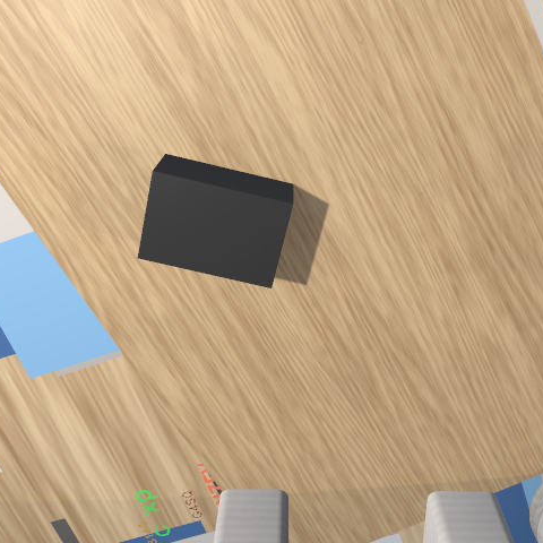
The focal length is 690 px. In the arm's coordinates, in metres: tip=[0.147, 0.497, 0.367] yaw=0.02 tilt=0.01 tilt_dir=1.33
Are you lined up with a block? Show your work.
Block: at (215, 221)
Going straight down, the gripper lands at: (311, 141)
Error right in the image ≈ -0.050 m
Error up in the image ≈ -0.034 m
Image right, in the arm's axes = (cos(yaw), sin(yaw)) = (cos(0.02), sin(0.02)) = (1.000, 0.020)
Image up, in the arm's axes = (-sin(yaw), cos(yaw)) = (-0.020, 1.000)
Move = error right * image right + error up * image up = -0.050 * (1.000, 0.020) + (-0.034) * (-0.020, 1.000) = (-0.049, -0.035) m
Goal = tip + move = (0.147, 0.497) + (-0.049, -0.035) = (0.098, 0.462) m
Distance to move = sqrt((-0.049)^2 + (-0.035)^2) = 0.060 m
Lined up (within 0.02 m)? 0.060 >= 0.02, so no
